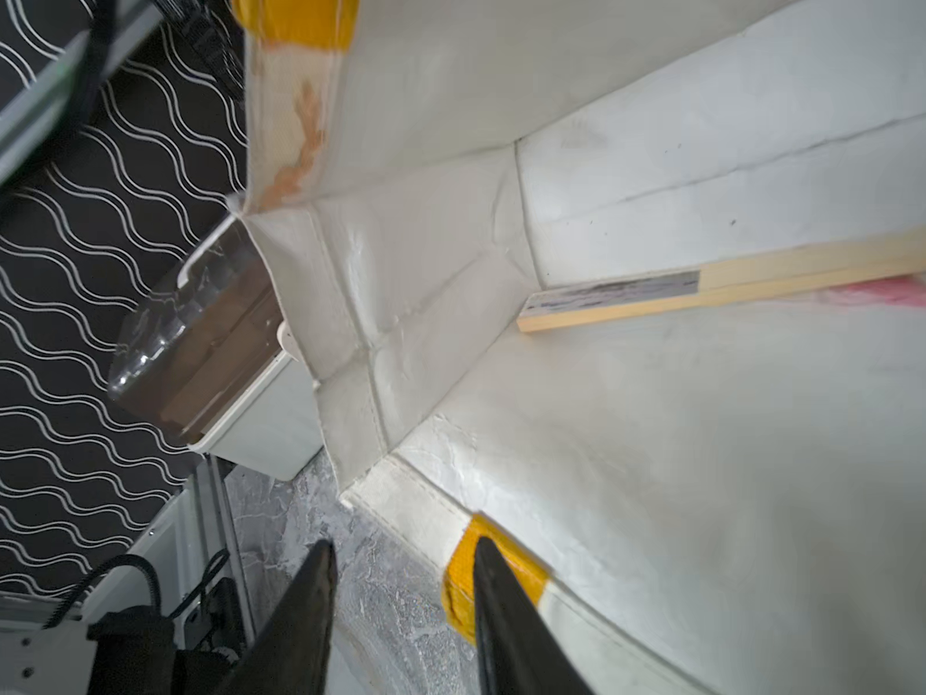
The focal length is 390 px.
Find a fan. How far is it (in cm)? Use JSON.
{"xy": [737, 282], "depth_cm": 20.8}
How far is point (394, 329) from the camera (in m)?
0.211
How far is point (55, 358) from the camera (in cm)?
46.2
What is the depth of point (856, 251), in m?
0.182
